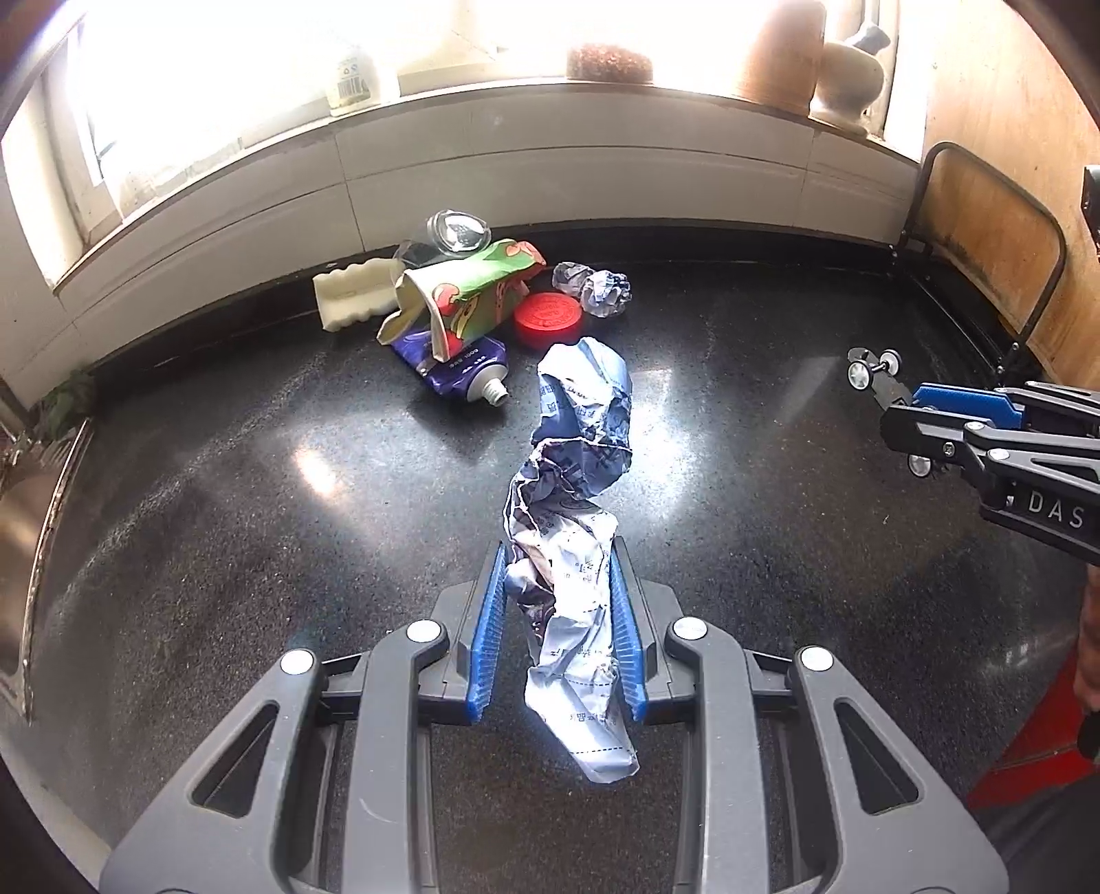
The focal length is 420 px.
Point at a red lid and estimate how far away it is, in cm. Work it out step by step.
Position in the image: (548, 318)
Edge pixels: (514, 326), (581, 312)
Span in the image = √((581 − 514)² + (326 − 312)²) = 68 px
True span ≈ 5.0 cm
Distance = focal length × true span / span in the image = 420 × 5.0 / 68 = 30.9 cm
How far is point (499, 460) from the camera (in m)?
0.24
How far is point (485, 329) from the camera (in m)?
0.28
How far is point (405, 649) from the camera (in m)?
0.07
